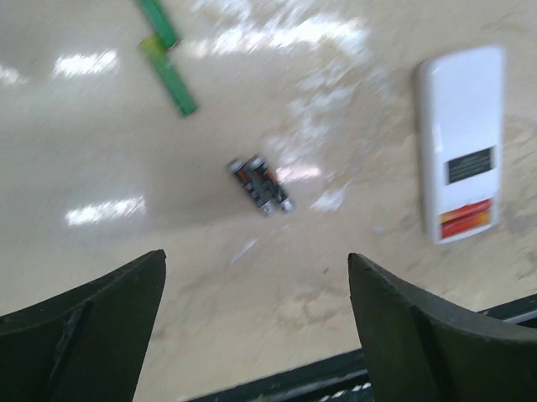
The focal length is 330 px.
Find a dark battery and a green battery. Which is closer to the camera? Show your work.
Dark battery: at (248, 180), depth ≈ 20.5 cm
Green battery: at (152, 48), depth ≈ 16.9 cm
Compare the depths: 16.9 < 20.5
Closer: green battery
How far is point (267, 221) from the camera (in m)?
0.22
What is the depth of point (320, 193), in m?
0.22
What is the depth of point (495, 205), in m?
0.24
